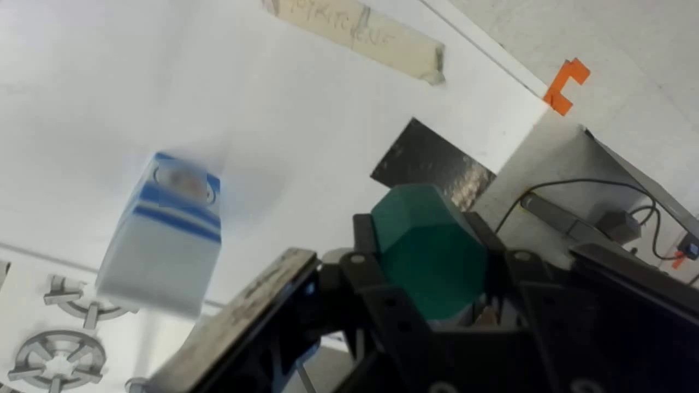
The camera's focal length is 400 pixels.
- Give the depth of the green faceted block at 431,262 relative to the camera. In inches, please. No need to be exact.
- 5 inches.
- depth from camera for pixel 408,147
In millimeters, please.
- 271 millimeters.
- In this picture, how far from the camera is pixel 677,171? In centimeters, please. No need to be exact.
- 155 centimeters.
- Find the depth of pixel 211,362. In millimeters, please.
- 84 millimeters.
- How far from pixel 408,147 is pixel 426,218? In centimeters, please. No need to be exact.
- 14 centimeters.
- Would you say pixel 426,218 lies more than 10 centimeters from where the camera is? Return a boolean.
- True
